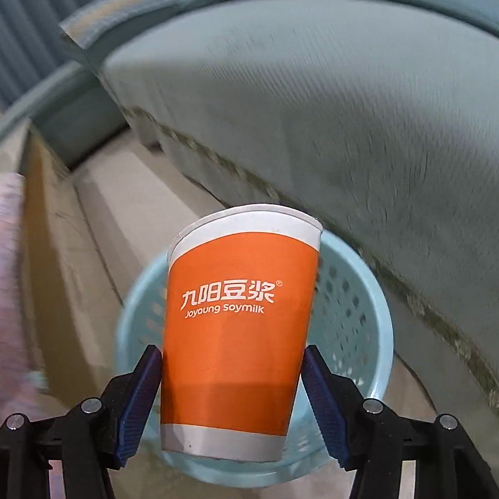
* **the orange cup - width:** 64 millimetres.
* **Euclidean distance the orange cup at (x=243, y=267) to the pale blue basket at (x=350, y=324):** 217 millimetres.
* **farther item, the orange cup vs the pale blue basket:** The pale blue basket.
